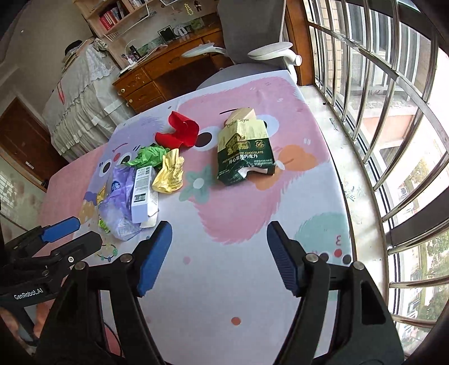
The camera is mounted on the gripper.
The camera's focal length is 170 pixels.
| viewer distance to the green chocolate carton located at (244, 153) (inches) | 9.9 |
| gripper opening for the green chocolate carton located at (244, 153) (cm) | 8.7 |
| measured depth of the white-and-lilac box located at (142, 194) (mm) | 288 |
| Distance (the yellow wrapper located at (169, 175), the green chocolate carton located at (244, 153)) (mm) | 137 |
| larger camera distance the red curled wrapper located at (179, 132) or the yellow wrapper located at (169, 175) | red curled wrapper |
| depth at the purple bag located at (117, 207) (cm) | 27.2 |
